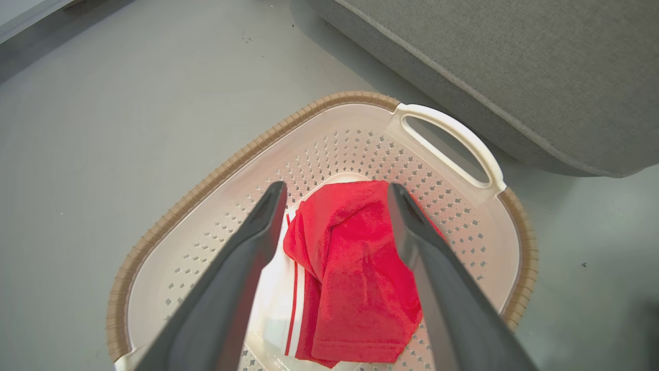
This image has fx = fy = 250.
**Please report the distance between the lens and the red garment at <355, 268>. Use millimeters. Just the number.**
259

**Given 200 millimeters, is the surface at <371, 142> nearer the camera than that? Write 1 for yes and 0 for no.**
0

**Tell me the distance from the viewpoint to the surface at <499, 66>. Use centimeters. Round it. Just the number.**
24

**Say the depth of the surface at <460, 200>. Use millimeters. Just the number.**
251

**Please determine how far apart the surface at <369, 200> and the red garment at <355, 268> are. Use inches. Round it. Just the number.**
3

